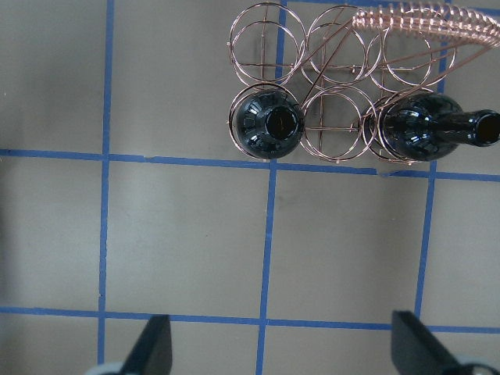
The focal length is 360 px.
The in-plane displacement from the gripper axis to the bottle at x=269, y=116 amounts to 1mm to the right and 101mm up.
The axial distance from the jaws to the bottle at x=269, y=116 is 120mm.
